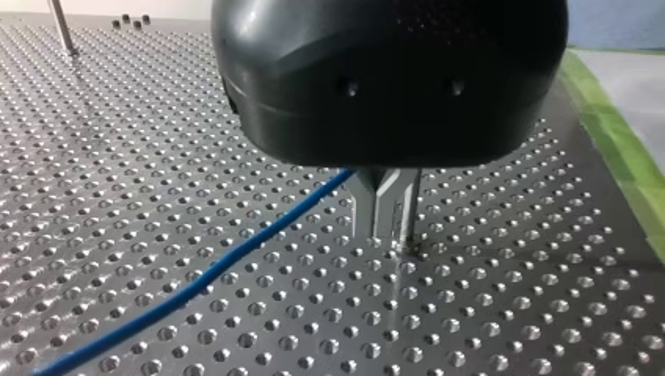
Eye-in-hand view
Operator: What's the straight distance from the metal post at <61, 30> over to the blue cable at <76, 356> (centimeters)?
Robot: Straight line: 45.3 cm.
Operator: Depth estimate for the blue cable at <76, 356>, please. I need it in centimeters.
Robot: That's 22.3 cm.
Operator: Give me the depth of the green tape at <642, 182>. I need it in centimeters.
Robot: 35.8 cm.
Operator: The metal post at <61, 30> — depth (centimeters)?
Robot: Estimated at 53.8 cm.
